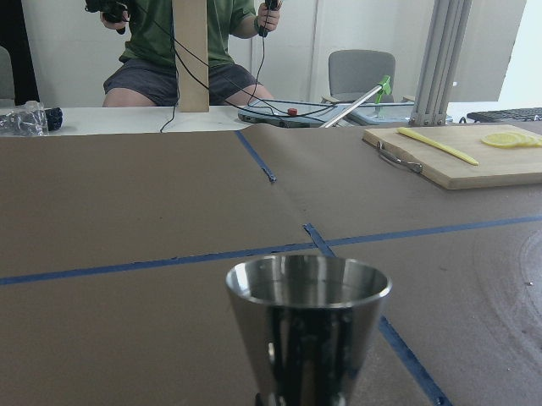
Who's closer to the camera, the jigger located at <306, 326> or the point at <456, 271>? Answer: The jigger located at <306, 326> is closer.
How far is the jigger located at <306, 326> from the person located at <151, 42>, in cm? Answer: Straight line: 155.1 centimetres.
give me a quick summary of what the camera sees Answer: A shiny metal cup is close to the camera on a brown surface marked with blue tape, with a wooden board holding yellow items to the right and a person sitting behind the table.
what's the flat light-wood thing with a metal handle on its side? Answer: It looks like a wooden cutting board.
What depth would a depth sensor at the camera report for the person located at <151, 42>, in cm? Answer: About 147.5 centimetres.
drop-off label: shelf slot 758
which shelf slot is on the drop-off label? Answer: The label says shelf slot 758.
